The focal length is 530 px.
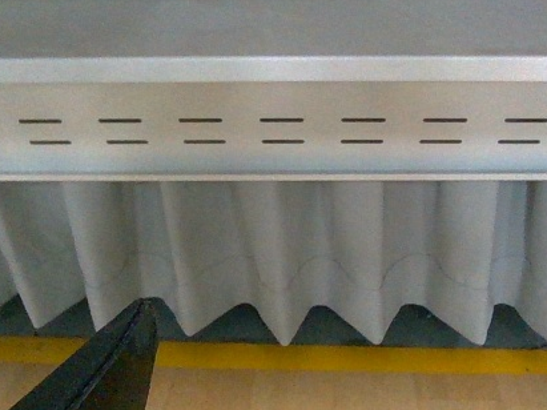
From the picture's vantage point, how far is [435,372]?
74.4cm

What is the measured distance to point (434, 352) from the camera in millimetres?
750

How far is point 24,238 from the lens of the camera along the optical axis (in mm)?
792

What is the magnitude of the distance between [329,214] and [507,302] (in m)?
0.279

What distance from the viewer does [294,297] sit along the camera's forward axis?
74.1 cm

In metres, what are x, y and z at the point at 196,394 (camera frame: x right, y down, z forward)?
(-0.107, 0.263, 0.753)

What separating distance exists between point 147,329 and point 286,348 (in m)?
0.703

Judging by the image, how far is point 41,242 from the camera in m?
0.786

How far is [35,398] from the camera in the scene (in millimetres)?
74

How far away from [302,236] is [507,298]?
0.969 feet

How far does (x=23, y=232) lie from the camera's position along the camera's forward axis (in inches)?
31.68

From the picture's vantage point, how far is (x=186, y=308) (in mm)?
732

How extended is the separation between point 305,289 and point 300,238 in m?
0.078

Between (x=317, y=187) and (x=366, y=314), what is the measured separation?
0.193 metres

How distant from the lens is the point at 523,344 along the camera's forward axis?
0.720 meters

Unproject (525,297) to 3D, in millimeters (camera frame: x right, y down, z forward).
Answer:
(336, 124, 692)

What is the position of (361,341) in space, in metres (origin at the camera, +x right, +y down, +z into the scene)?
(0.126, 0.195, 0.762)

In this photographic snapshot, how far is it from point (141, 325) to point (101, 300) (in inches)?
26.78
